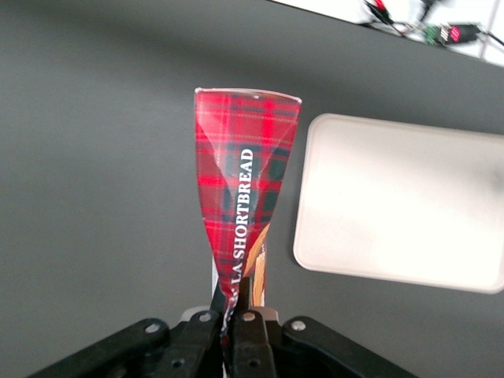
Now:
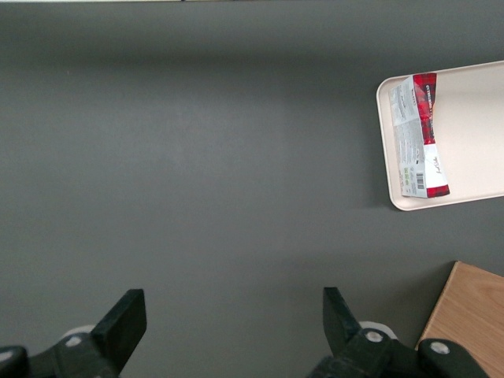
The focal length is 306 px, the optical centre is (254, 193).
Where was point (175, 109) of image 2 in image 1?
[81, 81]
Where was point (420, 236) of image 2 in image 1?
[316, 301]
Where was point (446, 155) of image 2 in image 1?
[369, 219]
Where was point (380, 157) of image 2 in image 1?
[296, 200]
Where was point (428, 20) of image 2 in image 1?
[391, 63]
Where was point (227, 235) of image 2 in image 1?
[101, 237]
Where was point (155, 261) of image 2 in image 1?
[13, 243]
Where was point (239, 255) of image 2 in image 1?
[109, 264]
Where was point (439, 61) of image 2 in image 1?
[391, 112]
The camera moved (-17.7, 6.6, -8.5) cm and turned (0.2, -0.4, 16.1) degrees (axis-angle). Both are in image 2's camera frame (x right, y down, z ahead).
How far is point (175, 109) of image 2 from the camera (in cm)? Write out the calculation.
In image 1: (81, 81)
Lens distortion: small
With the camera's turn undone = (81, 81) rotated by (-0.2, 0.4, -16.1) degrees = (60, 134)
Parallax in x = 60 − 175 = -115 px
Pixels from centre = 60 − 254 = -194 px
Depth = (focal length × move right − pixels from centre × move ahead) ÷ parallax = (306 × (-17.7) − (-194) × (-8.5)) ÷ (-115) = (-5416.2 − 1649) ÷ (-115) = -7065.2 ÷ (-115) = 61.4 cm
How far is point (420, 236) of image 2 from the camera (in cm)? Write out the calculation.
In image 1: (316, 301)
Lens distortion: small
With the camera's turn undone = (316, 301) rotated by (-0.2, 0.4, -16.1) degrees = (346, 281)
Parallax in x = 346 − 420 = -74 px
Pixels from centre = 346 − 254 = 92 px
Depth = (focal length × move right − pixels from centre × move ahead) ÷ parallax = (306 × (-17.7) − 92 × (-8.5)) ÷ (-74) = (-5416.2 − (-782)) ÷ (-74) = -4634.2 ÷ (-74) = 62.6 cm
